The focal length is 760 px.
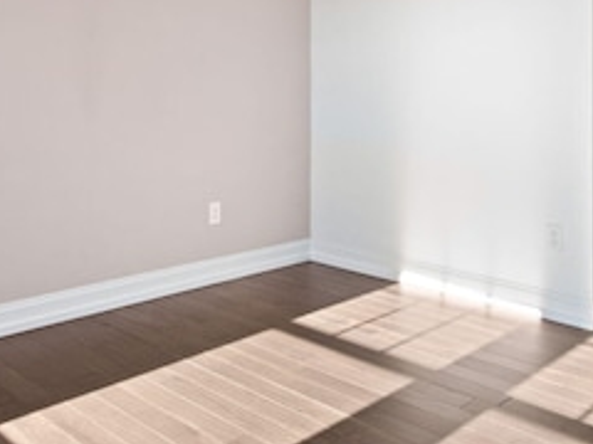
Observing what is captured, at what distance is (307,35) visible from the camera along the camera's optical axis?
4.64 m

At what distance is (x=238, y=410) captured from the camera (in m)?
2.75

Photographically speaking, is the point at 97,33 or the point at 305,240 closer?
the point at 97,33

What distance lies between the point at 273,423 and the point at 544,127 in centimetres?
194

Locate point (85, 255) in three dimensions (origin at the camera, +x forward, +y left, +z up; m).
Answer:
(3.72, 1.03, -0.14)

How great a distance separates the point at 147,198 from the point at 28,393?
4.25ft

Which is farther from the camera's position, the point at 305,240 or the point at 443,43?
the point at 305,240

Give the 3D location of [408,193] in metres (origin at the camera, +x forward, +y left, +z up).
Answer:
(4.27, -0.63, 0.18)

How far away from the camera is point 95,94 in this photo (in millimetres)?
3611

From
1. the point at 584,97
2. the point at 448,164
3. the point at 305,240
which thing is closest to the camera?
the point at 584,97

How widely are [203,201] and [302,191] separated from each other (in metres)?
0.79

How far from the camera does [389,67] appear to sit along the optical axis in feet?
13.9

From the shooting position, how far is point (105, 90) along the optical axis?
3.65 metres

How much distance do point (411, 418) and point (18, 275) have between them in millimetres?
1874

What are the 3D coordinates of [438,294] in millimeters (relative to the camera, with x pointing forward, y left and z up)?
(4117, -746, -360)

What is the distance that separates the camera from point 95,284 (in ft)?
12.4

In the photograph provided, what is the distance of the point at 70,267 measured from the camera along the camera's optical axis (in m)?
3.67

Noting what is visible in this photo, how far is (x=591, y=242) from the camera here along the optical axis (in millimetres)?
3513

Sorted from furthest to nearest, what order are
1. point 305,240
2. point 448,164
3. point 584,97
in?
point 305,240 → point 448,164 → point 584,97

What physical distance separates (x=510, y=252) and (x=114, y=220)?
1.98 meters

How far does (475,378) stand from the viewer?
9.91ft

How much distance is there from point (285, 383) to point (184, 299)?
1183 mm
